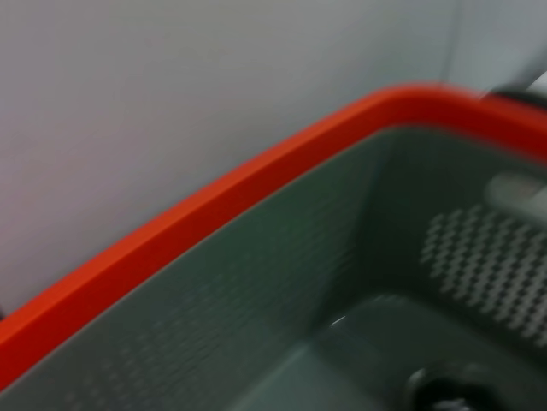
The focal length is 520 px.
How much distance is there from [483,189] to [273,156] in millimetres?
144

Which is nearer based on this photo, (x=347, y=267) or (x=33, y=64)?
(x=33, y=64)

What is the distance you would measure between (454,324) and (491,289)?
0.191ft

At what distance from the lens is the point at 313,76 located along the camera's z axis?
321 mm

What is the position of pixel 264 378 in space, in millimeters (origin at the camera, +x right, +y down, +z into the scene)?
(-3, 126, 390)

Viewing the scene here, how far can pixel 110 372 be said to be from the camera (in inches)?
9.72

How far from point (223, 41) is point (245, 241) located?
10.1 cm

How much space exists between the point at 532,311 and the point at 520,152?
4.68 inches

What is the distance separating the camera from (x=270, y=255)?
300 mm

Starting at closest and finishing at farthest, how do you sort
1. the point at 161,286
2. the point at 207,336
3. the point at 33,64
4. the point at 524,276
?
the point at 33,64
the point at 161,286
the point at 207,336
the point at 524,276

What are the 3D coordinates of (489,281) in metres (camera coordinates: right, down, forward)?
(0.152, 0.050, 0.362)

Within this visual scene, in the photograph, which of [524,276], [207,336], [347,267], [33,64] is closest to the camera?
[33,64]

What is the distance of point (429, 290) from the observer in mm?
405

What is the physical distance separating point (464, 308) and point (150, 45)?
0.296 m

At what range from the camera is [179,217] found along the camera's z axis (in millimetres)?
235

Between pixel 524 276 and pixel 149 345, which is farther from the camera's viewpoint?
pixel 524 276

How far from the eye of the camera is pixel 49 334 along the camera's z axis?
209mm

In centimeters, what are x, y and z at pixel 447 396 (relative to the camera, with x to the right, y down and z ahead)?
(13.0, 13.6, 38.0)

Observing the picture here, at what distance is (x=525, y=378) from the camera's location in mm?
379

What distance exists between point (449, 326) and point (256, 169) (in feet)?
0.793

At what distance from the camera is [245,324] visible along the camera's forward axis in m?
0.323

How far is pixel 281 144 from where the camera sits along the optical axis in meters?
0.274
